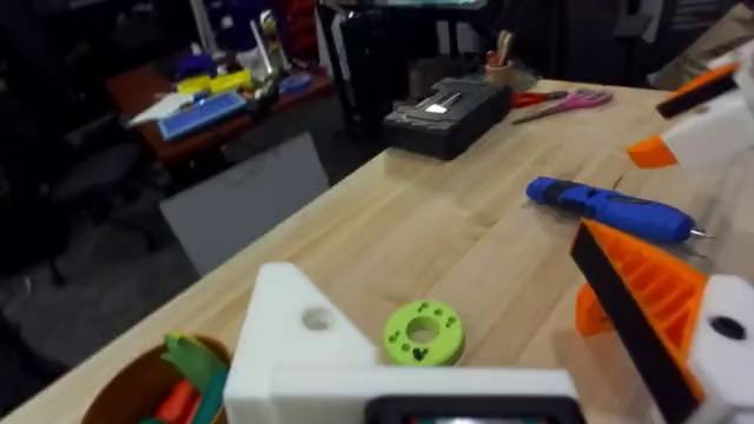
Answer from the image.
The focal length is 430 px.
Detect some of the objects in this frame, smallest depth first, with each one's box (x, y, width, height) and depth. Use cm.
green plastic object: [192, 370, 35, 54], 38.0 cm
green plastic object: [161, 334, 66, 61], 40.4 cm
brown bowl: [81, 336, 150, 88], 42.6 cm
green plastic object: [383, 300, 81, 66], 49.5 cm
blue electric screwdriver: [527, 177, 182, 66], 51.8 cm
black tool case: [383, 79, 129, 81], 78.0 cm
pink scissors: [511, 88, 102, 37], 85.1 cm
red scissors: [512, 91, 57, 17], 89.9 cm
pen cup: [484, 61, 32, 25], 94.7 cm
blue tray: [158, 92, 88, 49], 152.3 cm
yellow object: [210, 69, 43, 25], 176.5 cm
yellow object: [177, 75, 34, 19], 180.5 cm
black office chair: [0, 93, 156, 192], 252.6 cm

